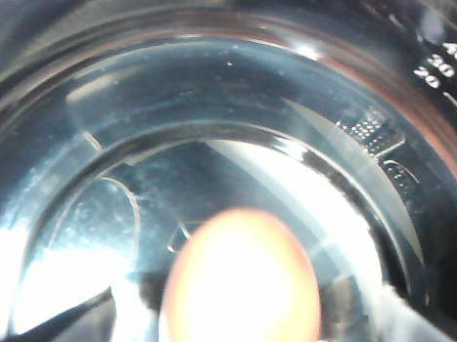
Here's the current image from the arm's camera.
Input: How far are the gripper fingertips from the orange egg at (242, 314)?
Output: 2.9 cm
